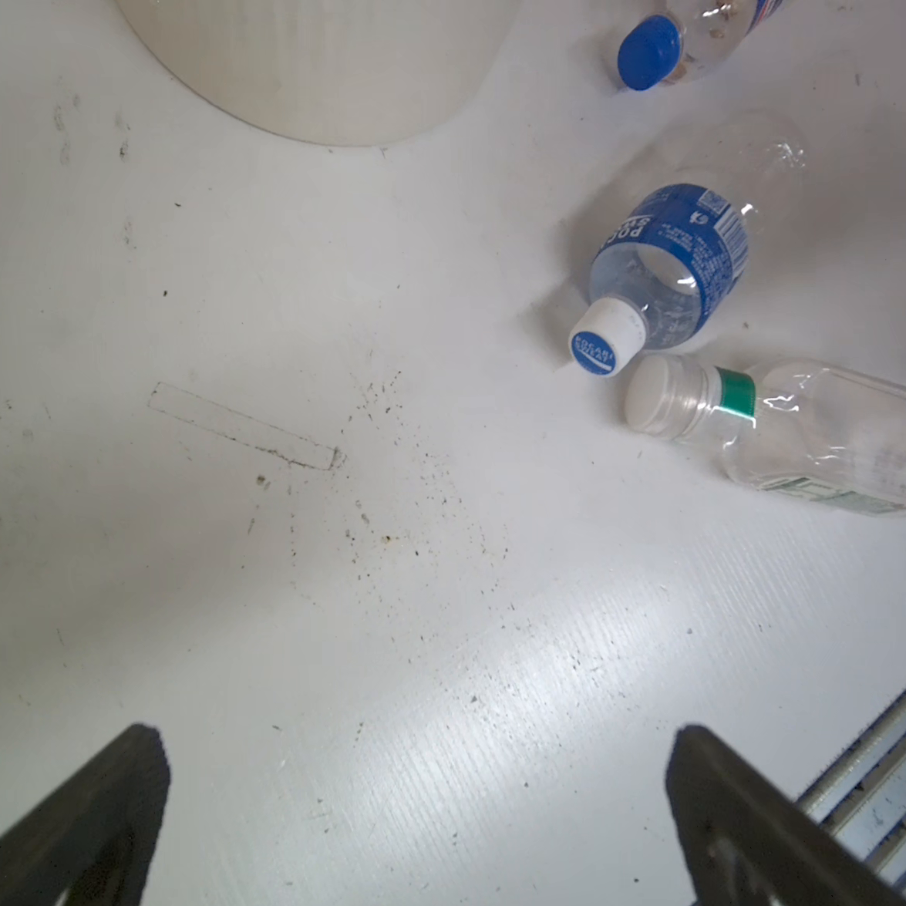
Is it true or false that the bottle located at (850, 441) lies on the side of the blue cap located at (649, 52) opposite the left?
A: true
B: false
A
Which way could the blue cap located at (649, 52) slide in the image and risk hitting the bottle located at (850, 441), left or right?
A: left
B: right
B
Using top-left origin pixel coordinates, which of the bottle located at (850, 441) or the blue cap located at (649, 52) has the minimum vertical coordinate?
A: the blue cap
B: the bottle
A
